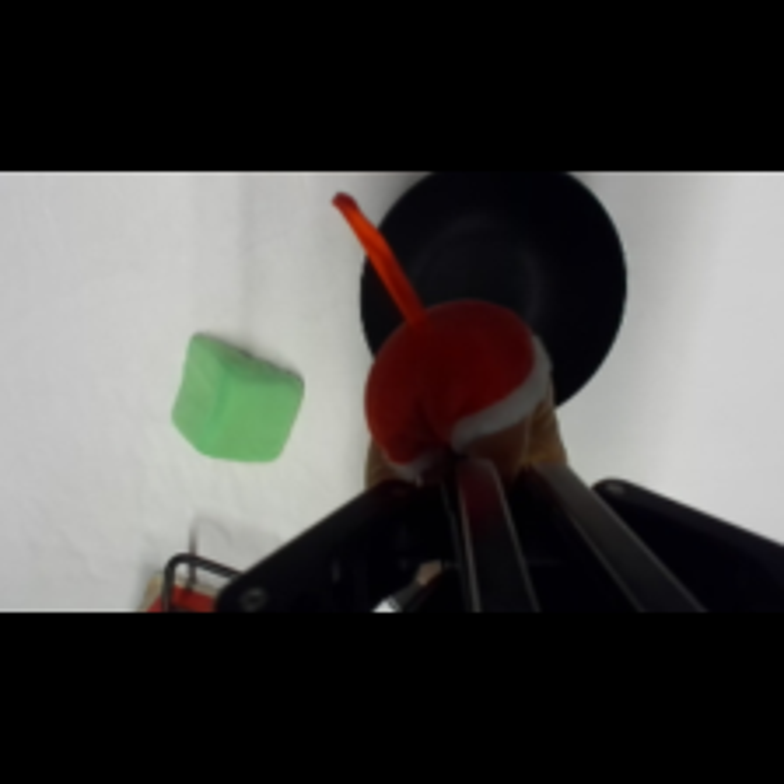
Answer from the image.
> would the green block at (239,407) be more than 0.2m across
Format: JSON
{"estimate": false}
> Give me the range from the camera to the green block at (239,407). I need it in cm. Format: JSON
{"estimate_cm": 32.4}
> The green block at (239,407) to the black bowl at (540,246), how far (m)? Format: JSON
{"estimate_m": 0.262}
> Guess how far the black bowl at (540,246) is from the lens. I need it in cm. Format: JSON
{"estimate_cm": 32.5}
